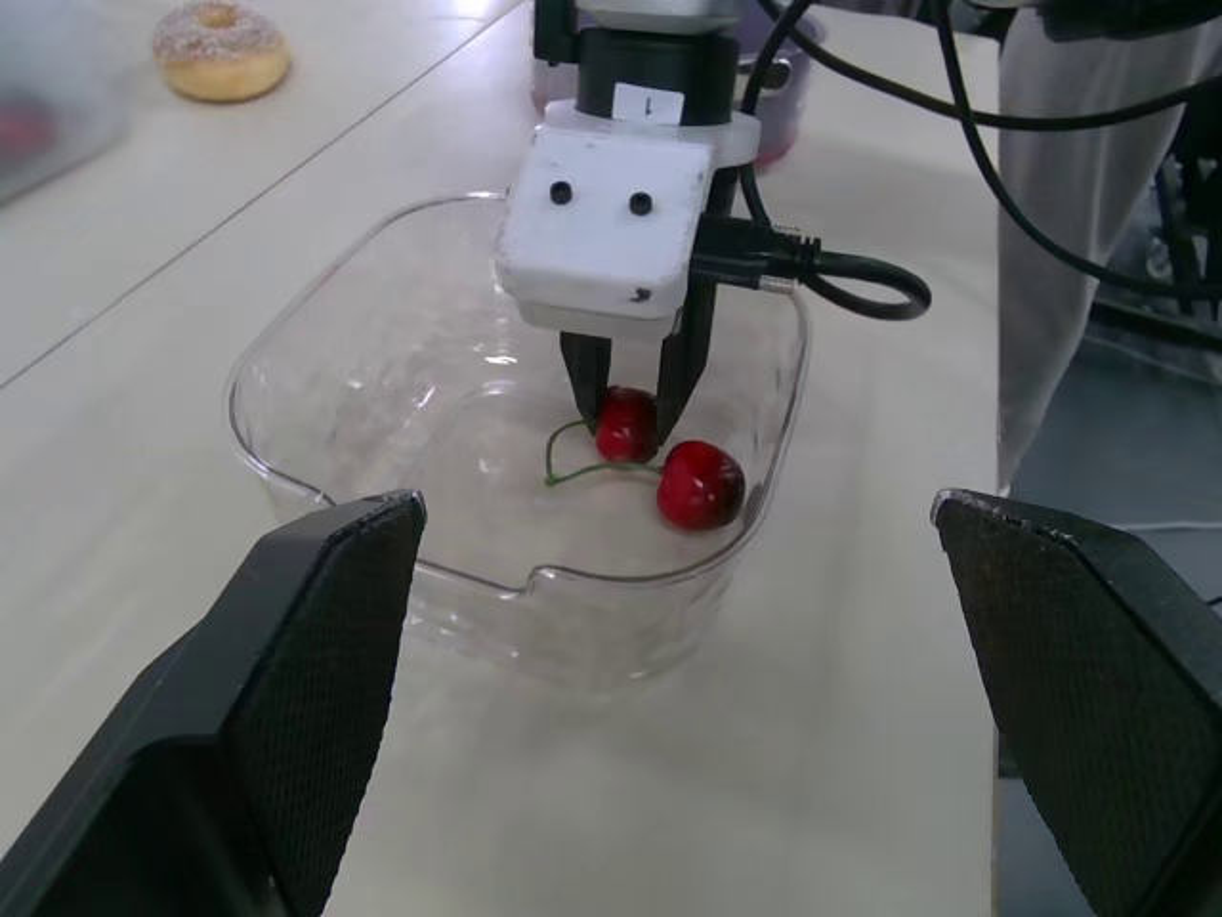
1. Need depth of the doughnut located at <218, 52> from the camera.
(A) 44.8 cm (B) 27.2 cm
(A) 44.8 cm
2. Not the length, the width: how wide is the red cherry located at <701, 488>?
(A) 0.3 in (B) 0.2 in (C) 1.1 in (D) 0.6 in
(C) 1.1 in
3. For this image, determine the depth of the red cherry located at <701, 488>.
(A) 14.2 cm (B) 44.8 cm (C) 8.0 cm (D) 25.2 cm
(D) 25.2 cm
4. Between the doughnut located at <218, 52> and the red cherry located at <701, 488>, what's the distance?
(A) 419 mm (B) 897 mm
(A) 419 mm
